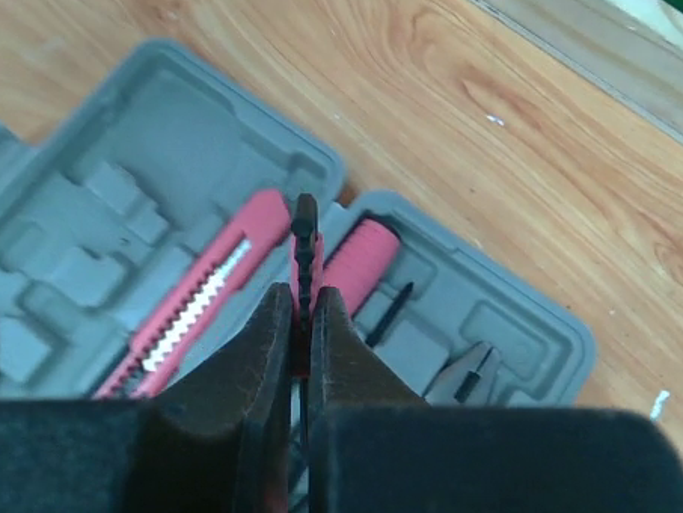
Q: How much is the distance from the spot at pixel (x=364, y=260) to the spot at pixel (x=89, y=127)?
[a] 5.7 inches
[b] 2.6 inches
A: a
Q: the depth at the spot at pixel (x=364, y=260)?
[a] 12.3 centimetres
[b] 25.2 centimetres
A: b
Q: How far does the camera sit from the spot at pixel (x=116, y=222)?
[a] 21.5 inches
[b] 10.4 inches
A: b
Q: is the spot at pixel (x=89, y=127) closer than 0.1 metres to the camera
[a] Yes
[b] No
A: b
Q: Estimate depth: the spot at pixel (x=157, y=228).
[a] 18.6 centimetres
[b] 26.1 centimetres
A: b
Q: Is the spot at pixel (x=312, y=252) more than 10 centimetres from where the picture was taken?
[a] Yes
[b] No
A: a
